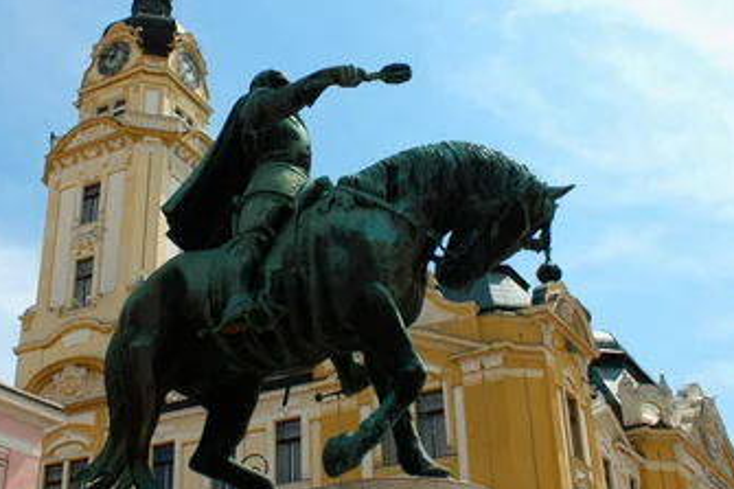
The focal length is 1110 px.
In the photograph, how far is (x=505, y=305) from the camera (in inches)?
1221

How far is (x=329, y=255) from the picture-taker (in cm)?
643

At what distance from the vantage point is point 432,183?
6.69 metres

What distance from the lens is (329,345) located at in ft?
21.7

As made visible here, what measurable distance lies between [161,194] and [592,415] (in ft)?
52.9

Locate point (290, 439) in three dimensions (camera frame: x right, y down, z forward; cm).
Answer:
(-217, 549, 3130)

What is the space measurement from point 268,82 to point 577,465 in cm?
2411

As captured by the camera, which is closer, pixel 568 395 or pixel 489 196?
pixel 489 196

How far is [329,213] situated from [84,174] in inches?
1379

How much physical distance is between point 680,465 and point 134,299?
109 ft

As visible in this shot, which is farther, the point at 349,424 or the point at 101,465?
the point at 349,424

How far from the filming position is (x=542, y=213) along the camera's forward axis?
6798mm

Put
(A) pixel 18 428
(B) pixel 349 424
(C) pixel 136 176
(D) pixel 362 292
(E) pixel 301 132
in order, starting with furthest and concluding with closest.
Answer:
1. (C) pixel 136 176
2. (B) pixel 349 424
3. (A) pixel 18 428
4. (E) pixel 301 132
5. (D) pixel 362 292

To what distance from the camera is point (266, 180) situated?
280 inches

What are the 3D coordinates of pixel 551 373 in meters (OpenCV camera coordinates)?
(4.77, 3.37, 29.65)

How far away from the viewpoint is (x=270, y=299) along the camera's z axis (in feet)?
21.3

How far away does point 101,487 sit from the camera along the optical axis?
7.20 m

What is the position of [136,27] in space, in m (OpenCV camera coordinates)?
(-9.39, -8.87, 44.44)

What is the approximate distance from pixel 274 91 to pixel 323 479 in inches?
939

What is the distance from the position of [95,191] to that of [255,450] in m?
13.0

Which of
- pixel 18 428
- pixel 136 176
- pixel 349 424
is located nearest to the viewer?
pixel 18 428

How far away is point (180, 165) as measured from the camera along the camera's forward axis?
4012 cm

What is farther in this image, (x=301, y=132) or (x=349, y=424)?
(x=349, y=424)
